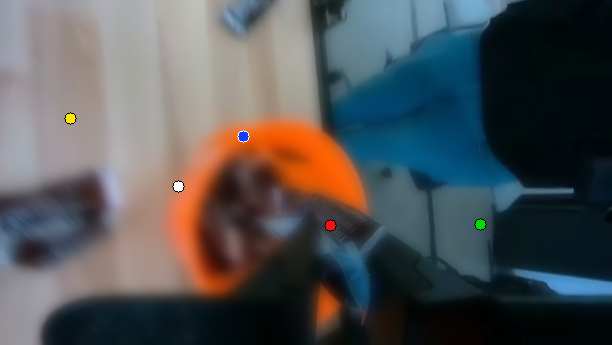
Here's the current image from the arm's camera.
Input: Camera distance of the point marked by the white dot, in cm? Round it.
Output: Approximately 28 cm
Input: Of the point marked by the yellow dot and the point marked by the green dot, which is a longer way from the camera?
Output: The point marked by the green dot
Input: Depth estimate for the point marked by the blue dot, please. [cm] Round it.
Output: Approximately 19 cm
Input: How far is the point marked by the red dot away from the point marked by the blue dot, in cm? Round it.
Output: Approximately 12 cm
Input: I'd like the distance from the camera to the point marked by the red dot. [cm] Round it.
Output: Approximately 10 cm
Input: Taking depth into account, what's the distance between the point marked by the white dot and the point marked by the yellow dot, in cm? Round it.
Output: Approximately 9 cm
